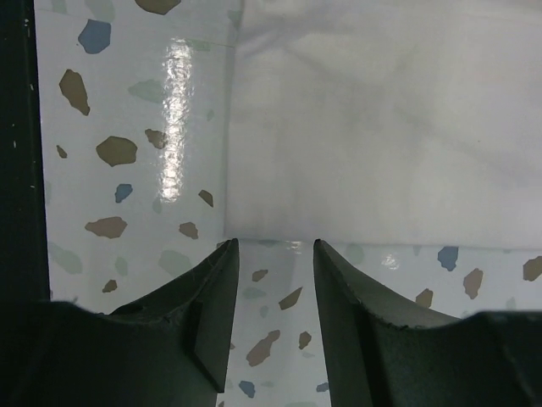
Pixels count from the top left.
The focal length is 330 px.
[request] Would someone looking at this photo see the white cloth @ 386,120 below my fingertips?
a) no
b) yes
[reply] a
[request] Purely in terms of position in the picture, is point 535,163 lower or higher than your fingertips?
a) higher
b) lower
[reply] a
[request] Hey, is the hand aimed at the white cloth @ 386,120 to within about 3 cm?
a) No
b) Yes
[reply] a
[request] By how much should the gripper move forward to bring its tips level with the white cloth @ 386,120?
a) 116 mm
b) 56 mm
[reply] b
